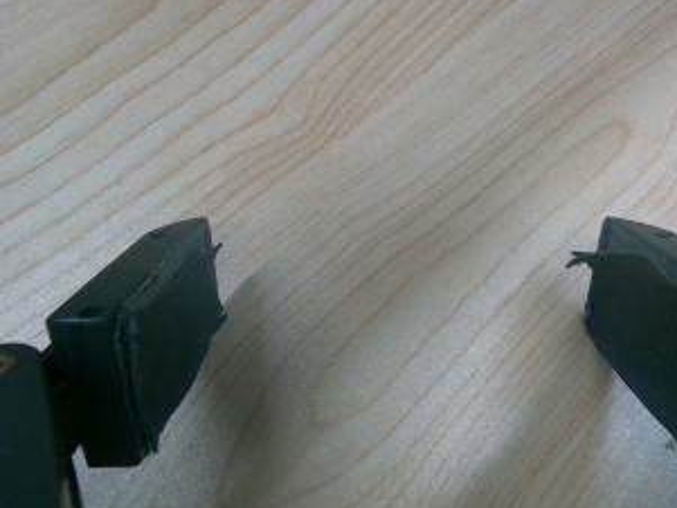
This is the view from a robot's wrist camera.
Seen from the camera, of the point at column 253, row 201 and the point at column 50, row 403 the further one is the point at column 253, row 201.
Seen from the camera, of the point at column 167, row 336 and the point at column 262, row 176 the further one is the point at column 262, row 176.
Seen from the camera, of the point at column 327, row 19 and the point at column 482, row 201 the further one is the point at column 327, row 19.
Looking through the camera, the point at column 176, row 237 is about 3.3 inches away.
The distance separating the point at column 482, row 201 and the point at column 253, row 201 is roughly 2.1 inches.
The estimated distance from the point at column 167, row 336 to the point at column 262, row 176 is 2.2 inches.
